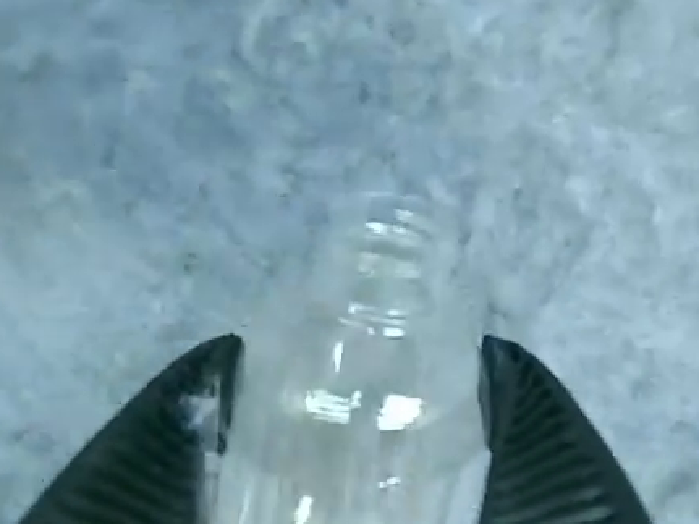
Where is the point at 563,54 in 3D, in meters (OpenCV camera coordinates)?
(0.034, -0.033, 0.113)

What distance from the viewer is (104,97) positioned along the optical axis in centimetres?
12.2

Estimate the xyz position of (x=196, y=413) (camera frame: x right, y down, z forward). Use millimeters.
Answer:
(-21, 21, 104)

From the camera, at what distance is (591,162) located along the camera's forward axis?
122mm

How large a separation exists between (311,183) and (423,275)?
1.02 inches

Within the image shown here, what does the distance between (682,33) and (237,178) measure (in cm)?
7.6

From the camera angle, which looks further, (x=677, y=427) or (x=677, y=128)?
(x=677, y=427)

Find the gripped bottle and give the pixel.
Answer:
[363,384]

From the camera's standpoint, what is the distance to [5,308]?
0.14m

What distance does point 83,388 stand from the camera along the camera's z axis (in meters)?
0.15

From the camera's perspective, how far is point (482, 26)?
0.11 metres

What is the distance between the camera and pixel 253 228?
0.434 feet

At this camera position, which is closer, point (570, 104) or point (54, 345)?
point (570, 104)

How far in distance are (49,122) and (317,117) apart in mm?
46

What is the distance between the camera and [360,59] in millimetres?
116

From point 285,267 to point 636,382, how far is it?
72mm

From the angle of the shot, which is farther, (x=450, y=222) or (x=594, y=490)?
(x=450, y=222)

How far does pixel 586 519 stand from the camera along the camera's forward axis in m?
0.08
